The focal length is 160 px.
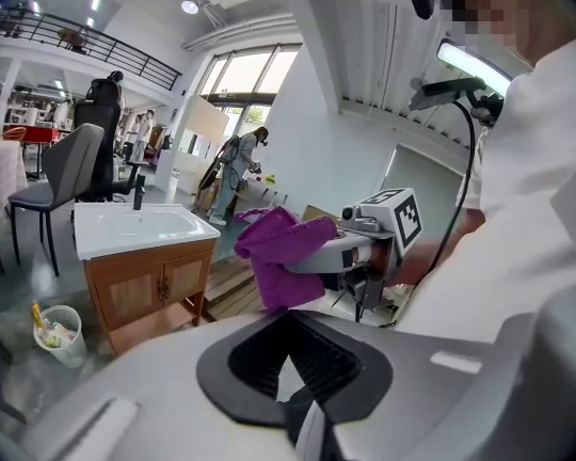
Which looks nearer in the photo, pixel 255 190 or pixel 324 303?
pixel 324 303

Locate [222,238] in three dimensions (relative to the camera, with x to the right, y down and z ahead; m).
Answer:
(-0.853, 0.104, 1.998)

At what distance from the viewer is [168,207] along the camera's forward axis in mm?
865

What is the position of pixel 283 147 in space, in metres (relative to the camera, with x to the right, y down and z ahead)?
(-0.091, -1.607, 2.914)

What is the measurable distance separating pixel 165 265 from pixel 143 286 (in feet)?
0.445

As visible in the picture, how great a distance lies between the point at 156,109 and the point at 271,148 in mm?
5693

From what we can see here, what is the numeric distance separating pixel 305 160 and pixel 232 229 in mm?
1786

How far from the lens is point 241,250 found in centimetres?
15.0

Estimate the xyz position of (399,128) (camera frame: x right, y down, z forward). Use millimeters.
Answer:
(1857, -1700, 2100)

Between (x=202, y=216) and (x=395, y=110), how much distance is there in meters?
3.636

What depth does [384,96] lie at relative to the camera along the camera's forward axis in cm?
179.6

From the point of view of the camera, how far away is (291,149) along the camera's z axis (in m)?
2.859

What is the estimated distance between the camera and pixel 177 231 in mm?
698

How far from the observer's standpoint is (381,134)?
2.294 metres

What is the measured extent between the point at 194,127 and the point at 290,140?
1942mm

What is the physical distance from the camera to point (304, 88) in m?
2.604

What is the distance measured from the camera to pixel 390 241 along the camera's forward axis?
0.167m

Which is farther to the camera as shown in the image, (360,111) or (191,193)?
(191,193)

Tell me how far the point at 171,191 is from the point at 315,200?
2.970 m

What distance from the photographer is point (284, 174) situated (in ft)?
9.729

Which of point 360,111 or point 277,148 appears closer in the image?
point 360,111

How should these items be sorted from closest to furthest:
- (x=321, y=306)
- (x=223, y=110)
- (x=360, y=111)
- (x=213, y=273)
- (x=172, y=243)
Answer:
(x=172, y=243)
(x=213, y=273)
(x=321, y=306)
(x=360, y=111)
(x=223, y=110)

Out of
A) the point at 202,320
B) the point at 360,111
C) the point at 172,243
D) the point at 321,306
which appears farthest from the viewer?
the point at 360,111
